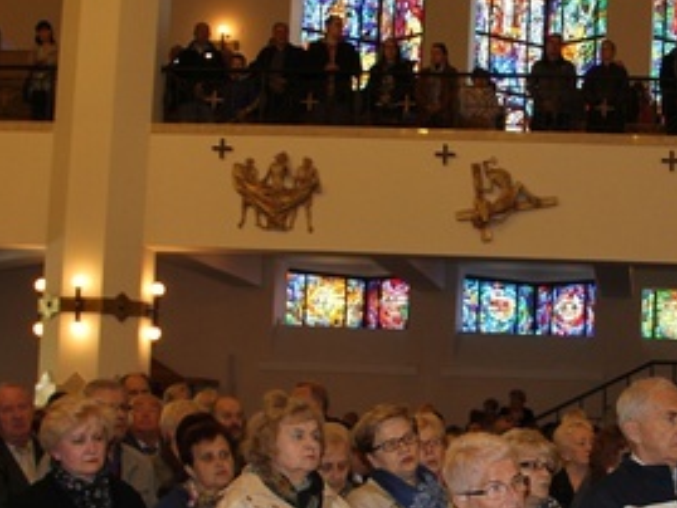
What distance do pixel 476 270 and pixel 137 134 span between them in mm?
6151

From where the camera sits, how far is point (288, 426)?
15.2 feet

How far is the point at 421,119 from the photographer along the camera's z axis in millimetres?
14220

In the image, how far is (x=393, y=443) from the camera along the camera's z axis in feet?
17.3

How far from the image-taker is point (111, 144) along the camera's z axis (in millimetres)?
13773

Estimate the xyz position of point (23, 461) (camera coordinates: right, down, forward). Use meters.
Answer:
(-1.40, 0.94, 7.19)

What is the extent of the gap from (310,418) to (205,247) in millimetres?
9351

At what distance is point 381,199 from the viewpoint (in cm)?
1381

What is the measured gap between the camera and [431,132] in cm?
1381

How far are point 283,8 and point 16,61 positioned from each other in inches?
161

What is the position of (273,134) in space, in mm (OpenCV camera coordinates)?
(-559, -1048, 14033)

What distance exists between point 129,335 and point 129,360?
0.22 metres

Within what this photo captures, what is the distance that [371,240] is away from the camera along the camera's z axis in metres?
13.8

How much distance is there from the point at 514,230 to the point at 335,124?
1940 mm

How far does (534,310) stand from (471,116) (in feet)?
16.6

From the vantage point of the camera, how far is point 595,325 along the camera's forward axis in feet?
61.2

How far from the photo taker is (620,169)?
13.5m

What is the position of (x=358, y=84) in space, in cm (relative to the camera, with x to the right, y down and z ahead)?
(22, -175, 1630)
